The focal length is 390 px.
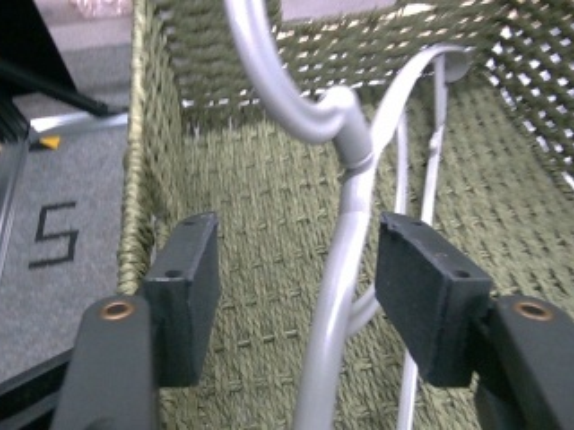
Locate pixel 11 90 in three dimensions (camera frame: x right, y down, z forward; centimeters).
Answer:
(-82.9, -37.6, 112.2)

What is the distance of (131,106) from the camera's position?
0.149 meters

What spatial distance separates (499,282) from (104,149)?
48.06 inches

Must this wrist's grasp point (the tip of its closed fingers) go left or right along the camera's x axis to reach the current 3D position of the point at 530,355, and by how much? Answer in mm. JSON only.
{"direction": "right", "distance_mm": 31}

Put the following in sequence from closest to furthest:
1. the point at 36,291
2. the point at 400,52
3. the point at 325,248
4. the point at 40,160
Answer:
1. the point at 325,248
2. the point at 400,52
3. the point at 36,291
4. the point at 40,160

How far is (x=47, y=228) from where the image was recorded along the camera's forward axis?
3.438ft

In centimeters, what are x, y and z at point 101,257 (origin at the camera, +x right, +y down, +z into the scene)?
(-48.6, 11.0, 99.2)

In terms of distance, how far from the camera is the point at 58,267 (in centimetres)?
98.1

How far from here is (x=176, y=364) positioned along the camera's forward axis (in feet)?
0.243

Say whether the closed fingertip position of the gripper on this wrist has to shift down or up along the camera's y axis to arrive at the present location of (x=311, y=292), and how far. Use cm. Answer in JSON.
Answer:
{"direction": "down", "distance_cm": 3.7}

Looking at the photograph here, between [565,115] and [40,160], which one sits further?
[40,160]

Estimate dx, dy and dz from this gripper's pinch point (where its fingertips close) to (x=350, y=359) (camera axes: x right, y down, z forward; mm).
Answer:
(30, 68, 92)

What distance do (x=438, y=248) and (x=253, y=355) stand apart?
147 mm

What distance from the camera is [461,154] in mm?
276

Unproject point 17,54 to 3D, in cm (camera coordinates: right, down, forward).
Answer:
(-75.7, -45.1, 104.5)

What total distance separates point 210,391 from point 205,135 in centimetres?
18.0

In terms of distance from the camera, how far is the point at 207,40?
252mm

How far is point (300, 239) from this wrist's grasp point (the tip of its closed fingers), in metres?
0.130

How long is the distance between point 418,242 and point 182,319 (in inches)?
2.11

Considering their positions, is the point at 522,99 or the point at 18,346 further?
the point at 18,346

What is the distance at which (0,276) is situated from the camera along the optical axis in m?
0.967

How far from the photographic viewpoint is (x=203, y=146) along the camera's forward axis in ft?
0.939

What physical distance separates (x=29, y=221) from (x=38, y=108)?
16.71 inches

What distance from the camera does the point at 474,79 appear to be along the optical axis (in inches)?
12.48

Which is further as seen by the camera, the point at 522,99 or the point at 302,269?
the point at 522,99

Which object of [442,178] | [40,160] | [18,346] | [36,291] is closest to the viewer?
[442,178]

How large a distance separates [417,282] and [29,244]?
1.190 metres
